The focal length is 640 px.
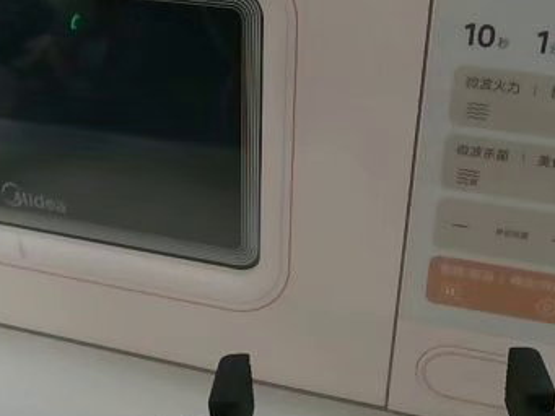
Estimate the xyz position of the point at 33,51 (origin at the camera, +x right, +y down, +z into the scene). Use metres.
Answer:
(-0.104, -0.068, 0.286)

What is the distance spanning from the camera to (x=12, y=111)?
0.998 feet

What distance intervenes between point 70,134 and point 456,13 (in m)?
0.18

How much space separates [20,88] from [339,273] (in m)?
0.16

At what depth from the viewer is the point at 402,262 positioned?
26.5 centimetres

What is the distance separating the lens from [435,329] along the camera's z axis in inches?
10.74

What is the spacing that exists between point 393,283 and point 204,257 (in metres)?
0.09

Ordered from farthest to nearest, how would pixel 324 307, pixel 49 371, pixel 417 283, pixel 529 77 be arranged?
pixel 49 371 → pixel 324 307 → pixel 417 283 → pixel 529 77

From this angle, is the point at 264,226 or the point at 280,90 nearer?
the point at 280,90

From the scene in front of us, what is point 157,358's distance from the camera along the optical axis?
1.165 feet

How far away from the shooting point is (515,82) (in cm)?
21.9

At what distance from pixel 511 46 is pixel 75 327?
0.25 metres

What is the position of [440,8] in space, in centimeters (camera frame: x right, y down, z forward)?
(5.7, -7.0, 21.8)

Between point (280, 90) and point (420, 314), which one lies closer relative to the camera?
point (280, 90)

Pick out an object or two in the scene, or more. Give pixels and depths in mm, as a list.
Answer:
- oval button [472, 376]: 277 mm

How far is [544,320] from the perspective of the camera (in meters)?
0.26

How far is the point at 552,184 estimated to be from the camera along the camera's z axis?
0.756ft

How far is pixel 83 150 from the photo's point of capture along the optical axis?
0.989 ft
